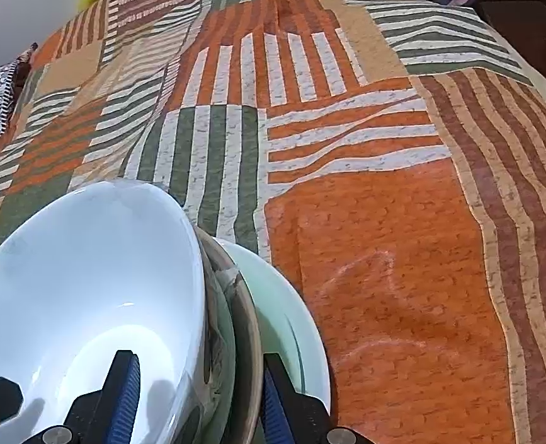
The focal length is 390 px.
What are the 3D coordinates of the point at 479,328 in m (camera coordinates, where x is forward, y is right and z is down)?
(0.160, 0.099, 0.045)

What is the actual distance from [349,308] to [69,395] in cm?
13.4

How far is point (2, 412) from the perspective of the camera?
11.7cm

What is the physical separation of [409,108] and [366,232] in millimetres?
111

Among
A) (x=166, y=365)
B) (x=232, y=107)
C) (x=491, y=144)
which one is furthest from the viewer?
(x=232, y=107)

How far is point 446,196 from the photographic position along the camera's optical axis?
20.1 centimetres

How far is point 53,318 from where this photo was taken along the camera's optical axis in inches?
6.05

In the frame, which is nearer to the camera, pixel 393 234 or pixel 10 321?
pixel 10 321

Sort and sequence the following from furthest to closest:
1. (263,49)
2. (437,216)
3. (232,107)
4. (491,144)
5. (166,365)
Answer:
(263,49)
(232,107)
(491,144)
(437,216)
(166,365)

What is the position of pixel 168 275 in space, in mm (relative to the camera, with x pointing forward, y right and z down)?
(138, -38, 19)

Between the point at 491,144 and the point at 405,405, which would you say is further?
the point at 491,144

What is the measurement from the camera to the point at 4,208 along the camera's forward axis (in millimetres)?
343

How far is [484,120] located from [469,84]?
0.041 metres

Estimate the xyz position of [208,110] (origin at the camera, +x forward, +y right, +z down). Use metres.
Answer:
(0.293, -0.048, -0.087)

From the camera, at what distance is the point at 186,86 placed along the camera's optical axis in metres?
0.323

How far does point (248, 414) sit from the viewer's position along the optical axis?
0.096m

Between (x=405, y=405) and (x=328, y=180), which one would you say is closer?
(x=405, y=405)

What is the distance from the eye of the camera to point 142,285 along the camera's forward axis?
0.148 meters

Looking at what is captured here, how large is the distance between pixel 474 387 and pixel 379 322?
2.19 inches

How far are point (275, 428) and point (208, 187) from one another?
19.2 cm

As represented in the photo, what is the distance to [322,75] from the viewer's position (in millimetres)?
309

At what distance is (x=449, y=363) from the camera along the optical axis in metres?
0.155

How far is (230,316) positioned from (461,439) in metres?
0.118
